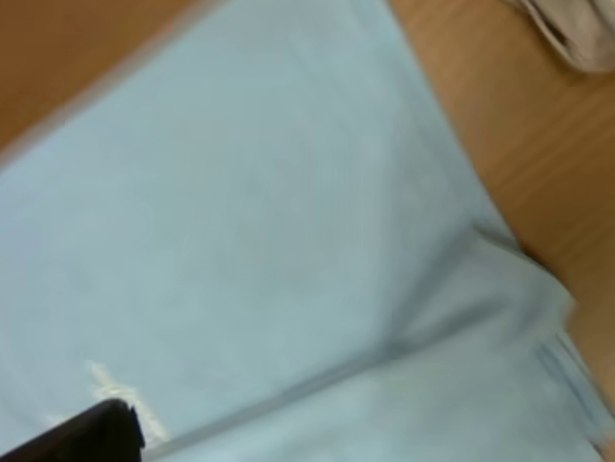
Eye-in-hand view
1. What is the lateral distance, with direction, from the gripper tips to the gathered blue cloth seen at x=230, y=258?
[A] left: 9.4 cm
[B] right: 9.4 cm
A
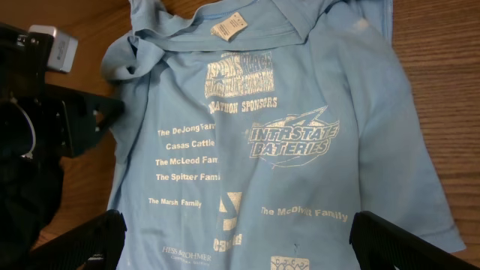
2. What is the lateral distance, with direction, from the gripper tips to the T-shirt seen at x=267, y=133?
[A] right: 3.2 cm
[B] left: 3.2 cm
A
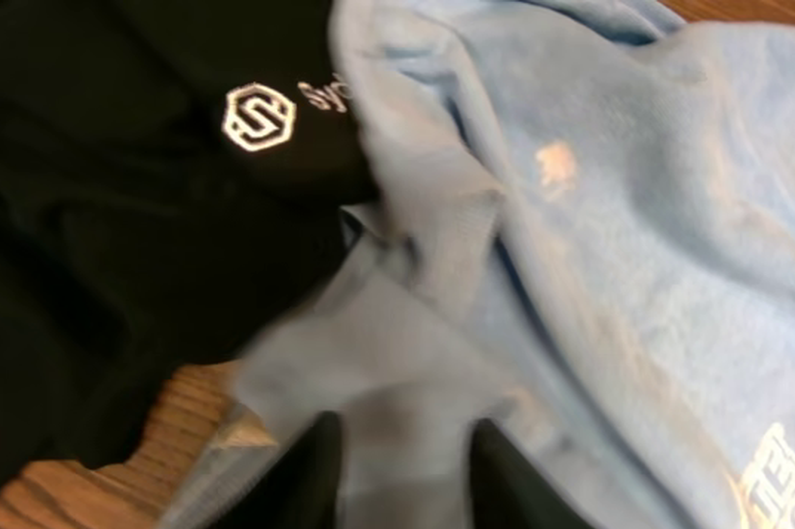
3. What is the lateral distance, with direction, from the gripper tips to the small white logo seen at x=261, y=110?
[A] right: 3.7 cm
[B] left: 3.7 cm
B
